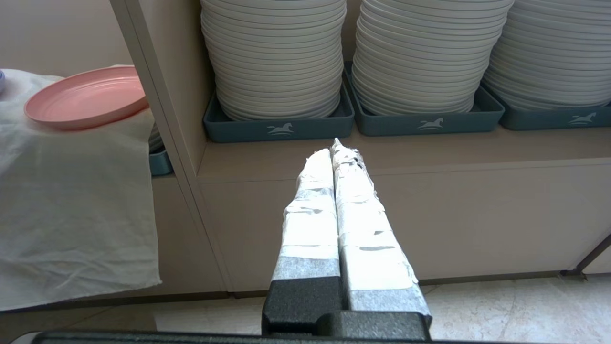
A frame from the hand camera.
Q1. How much farther into the scene does the point at (469, 253) lie than the point at (252, 222) in centimetres? Number only.
A1. 10.7

Q2. How far away from the viewer does the point at (200, 20) sit in centimetres? Number only.
A2. 50.8

Q3. Any idea how far the point at (38, 133) is from the point at (561, 308) in centimetres? Number only.
A3. 107.7

Q4. Compute the norm of the vector from the point at (450, 242) to the point at (543, 134). Measure in centimetres. Number only.
A4. 26.0

Q5. How far from the camera would you say the point at (38, 133) is in centimetres? Number only.
A5. 43.6

Q6. the point at (450, 242) vs the point at (543, 134), which is further away
A6. point at (450, 242)

